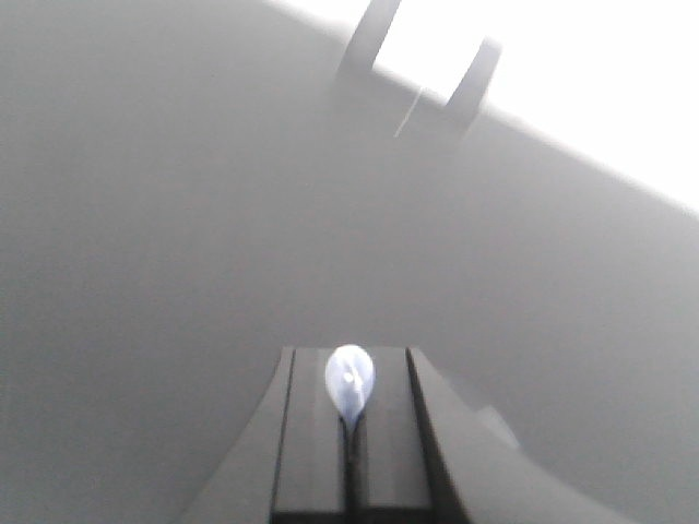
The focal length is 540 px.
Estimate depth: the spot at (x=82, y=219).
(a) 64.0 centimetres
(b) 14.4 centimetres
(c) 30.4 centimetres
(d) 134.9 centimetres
(c) 30.4 centimetres
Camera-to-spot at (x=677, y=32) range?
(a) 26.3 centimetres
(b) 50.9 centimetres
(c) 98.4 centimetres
(b) 50.9 centimetres
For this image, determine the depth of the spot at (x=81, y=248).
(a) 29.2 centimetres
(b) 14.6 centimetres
(a) 29.2 centimetres
